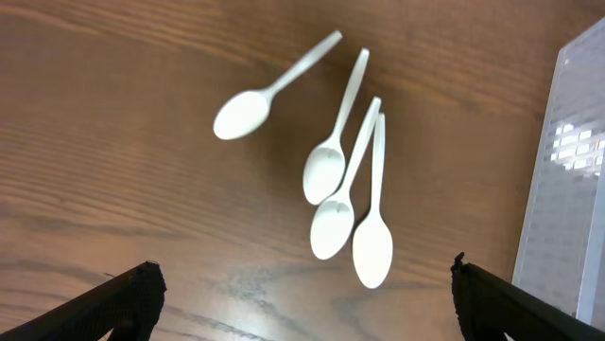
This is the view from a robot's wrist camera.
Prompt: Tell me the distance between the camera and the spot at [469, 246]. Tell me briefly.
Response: Somewhere near 30.2 cm.

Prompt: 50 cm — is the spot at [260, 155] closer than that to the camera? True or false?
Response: True

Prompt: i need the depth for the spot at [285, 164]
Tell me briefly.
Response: That's 30.6 cm.

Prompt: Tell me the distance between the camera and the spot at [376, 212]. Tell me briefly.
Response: It's roughly 29.9 cm from the lens.

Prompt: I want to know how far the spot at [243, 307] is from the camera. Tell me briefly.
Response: Roughly 28.6 cm.

